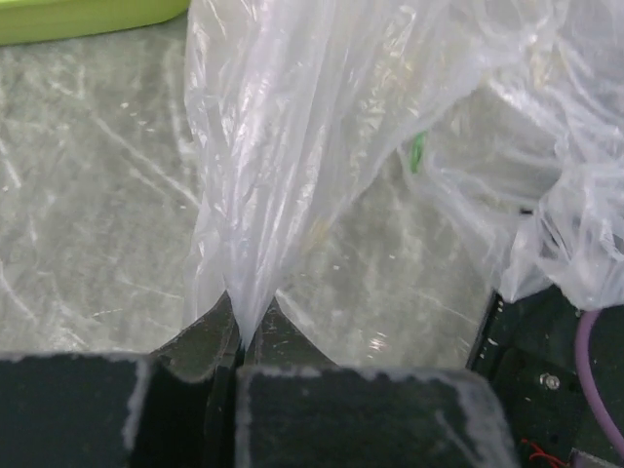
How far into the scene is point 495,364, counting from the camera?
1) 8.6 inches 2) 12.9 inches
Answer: 2)
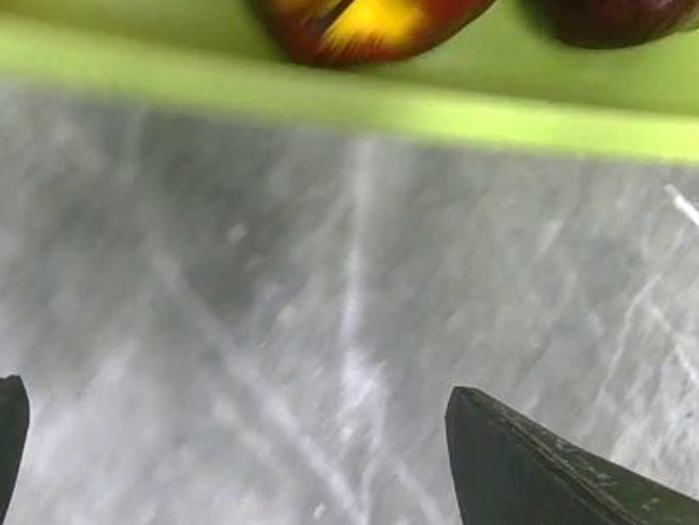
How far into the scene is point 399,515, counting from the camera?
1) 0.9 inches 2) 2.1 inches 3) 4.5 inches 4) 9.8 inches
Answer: 4)
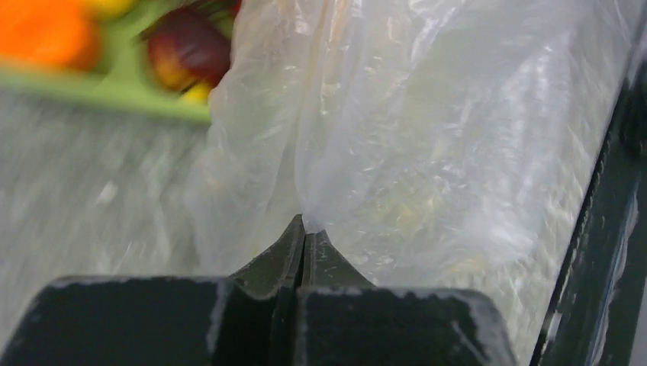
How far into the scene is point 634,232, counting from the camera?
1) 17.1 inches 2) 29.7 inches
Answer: 1)
